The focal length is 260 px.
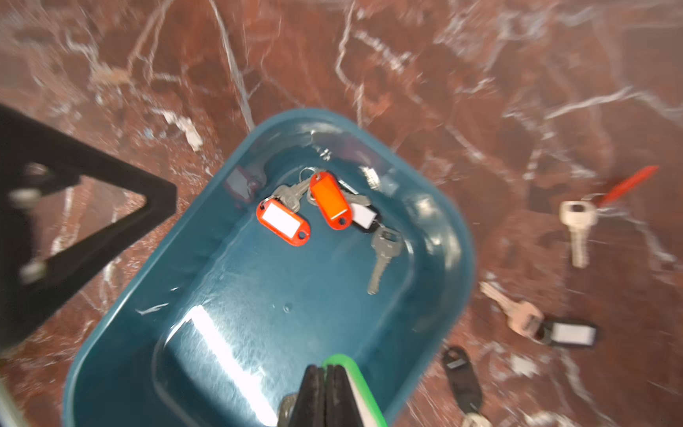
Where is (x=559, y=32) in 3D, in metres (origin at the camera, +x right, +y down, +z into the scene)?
(0.201, -0.156, 0.268)

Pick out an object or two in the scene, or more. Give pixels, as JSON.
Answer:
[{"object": "green-tagged key", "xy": [366, 408]}]

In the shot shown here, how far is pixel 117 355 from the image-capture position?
0.533 ft

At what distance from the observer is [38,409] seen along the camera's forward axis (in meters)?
0.19

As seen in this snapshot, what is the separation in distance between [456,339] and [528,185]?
0.14 meters

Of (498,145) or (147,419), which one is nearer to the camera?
(147,419)

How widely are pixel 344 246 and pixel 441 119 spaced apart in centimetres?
13.8

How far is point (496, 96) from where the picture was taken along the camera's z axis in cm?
25.5

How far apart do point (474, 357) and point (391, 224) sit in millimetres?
121

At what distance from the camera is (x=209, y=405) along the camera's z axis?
0.20 meters

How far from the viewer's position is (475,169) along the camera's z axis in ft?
0.80

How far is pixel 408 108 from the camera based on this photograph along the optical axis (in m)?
0.25

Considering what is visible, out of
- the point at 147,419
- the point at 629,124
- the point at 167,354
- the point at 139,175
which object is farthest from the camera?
the point at 629,124

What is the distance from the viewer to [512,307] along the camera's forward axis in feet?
0.75

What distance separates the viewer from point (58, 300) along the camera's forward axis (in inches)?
3.21

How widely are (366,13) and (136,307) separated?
293 mm

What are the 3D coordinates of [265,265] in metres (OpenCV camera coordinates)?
(-0.064, 0.040, 0.214)

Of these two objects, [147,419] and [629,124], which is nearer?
[147,419]
